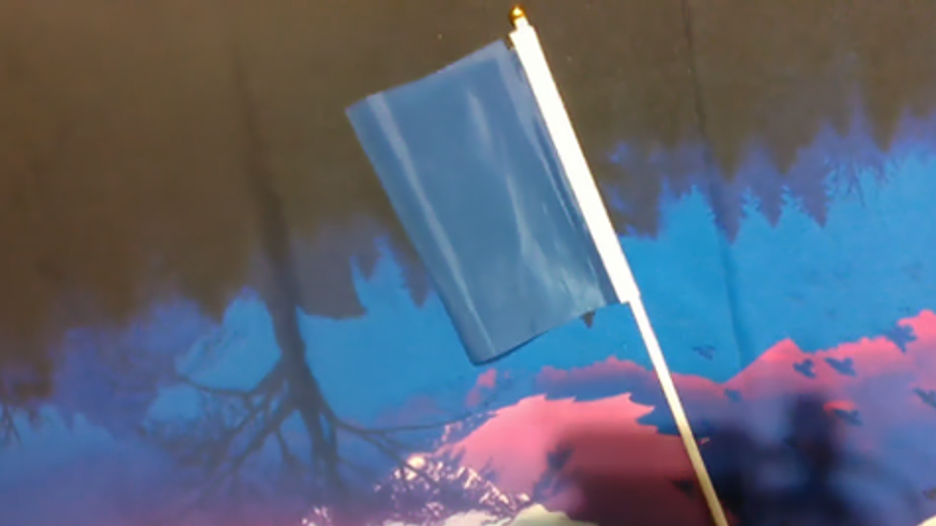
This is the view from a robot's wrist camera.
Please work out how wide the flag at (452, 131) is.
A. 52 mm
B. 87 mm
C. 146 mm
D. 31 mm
B.
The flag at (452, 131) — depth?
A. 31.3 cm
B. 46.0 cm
B.
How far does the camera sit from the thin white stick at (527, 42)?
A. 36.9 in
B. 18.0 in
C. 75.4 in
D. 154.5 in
B.
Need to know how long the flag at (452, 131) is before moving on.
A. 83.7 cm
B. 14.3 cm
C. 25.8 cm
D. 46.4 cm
B.
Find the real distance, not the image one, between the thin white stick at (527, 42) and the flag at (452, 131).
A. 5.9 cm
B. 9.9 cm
A.
